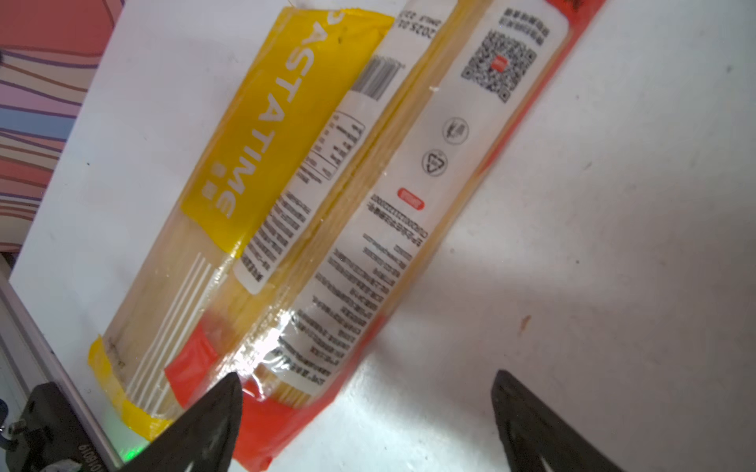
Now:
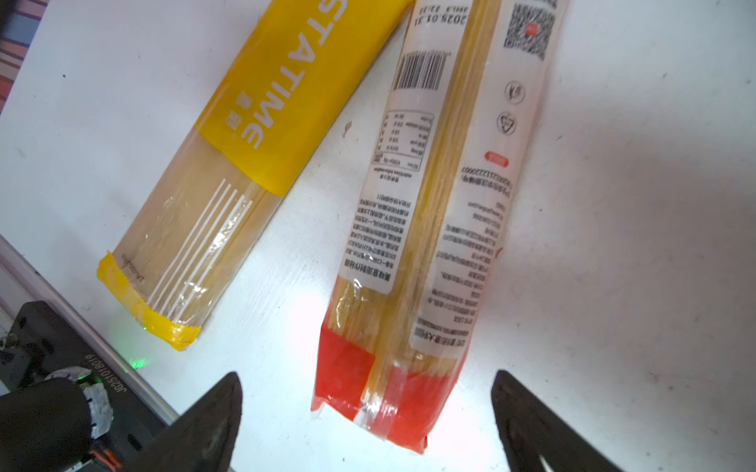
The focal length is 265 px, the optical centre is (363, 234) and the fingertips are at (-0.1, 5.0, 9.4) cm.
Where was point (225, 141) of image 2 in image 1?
[201, 212]
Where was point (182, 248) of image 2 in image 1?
[159, 331]
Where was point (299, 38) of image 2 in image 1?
[268, 99]
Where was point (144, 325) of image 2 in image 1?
[122, 420]
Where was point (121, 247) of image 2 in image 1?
[109, 329]
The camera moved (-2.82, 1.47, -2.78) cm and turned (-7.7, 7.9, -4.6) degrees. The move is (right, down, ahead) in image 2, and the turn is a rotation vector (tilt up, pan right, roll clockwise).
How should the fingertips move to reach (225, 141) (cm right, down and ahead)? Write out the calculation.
In image 1: (201, 212)
Lens distortion: small
Corrected for the turn = (201, 212) rotated by (7.7, -7.9, 4.6) degrees = (145, 155)
Shift in x = 145 - 225 = -80 px
Pixels from centre = 145 - 363 = -218 px
Depth = (focal length * move right - pixels from centre * move ahead) / shift = (265 * (-2.82) - (-218) * (-2.78)) / (-80) = (-747.3 - 606.04) / (-80) = -1353.34 / (-80) = 16.9 cm
Right of the camera: about -8.8 cm
Down from the camera: about -5.6 cm
Offset = (right, down, depth) - fingertips = (-8.8, -5.6, 16.9) - (-0.1, 5.0, 9.4) = (-8.7, -10.6, 7.5) cm
Would the fingertips close on that exact spot? no
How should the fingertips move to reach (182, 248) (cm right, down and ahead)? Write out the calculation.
In image 1: (159, 331)
Lens distortion: small
Corrected for the turn = (159, 331) rotated by (7.7, -7.9, 4.6) degrees = (96, 283)
Shift in x = 96 - 182 = -86 px
Pixels from centre = 96 - 363 = -267 px
Depth = (focal length * move right - pixels from centre * move ahead) / shift = (265 * (-2.82) - (-267) * (-2.78)) / (-86) = (-747.3 - 742.26) / (-86) = -1489.56 / (-86) = 17.3 cm
Right of the camera = (x - centre x) * depth / focal length = (182 - 363) * 17.3 / 265 = -11.8 cm
Down from the camera = (y - centre y) * depth / focal length = (248 - 234) * 17.3 / 265 = 0.9 cm
Offset = (right, down, depth) - fingertips = (-11.8, 0.9, 17.3) - (-0.1, 5.0, 9.4) = (-11.7, -4.1, 7.9) cm
Would the fingertips close on that exact spot? no
